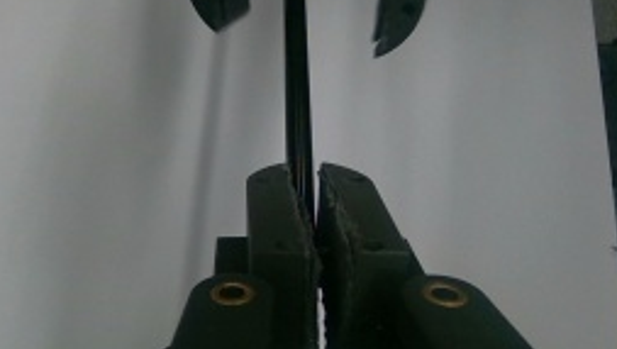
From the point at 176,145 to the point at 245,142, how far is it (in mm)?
29

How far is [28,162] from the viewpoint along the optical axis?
0.215 m

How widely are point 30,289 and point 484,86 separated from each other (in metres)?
0.204

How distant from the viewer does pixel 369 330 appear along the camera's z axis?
81 mm

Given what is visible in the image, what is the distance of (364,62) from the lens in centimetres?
23.3

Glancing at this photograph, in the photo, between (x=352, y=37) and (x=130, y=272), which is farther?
(x=352, y=37)

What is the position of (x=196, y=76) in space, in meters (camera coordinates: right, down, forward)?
(-0.049, -0.043, 0.228)

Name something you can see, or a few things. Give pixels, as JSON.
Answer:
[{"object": "thin black stick", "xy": [296, 40]}]

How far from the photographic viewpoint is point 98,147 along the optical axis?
21.8 centimetres

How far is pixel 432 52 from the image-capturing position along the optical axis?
0.772ft

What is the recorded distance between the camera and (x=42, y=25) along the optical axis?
233 millimetres

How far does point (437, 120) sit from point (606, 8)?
0.961 m

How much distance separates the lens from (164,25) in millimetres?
235

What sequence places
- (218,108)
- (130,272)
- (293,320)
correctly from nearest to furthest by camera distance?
1. (293,320)
2. (130,272)
3. (218,108)

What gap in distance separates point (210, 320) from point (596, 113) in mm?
215

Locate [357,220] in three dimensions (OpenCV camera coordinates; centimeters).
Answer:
(0.8, 0.7, 8.6)

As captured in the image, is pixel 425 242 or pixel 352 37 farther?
pixel 352 37

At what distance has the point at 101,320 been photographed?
0.198 meters
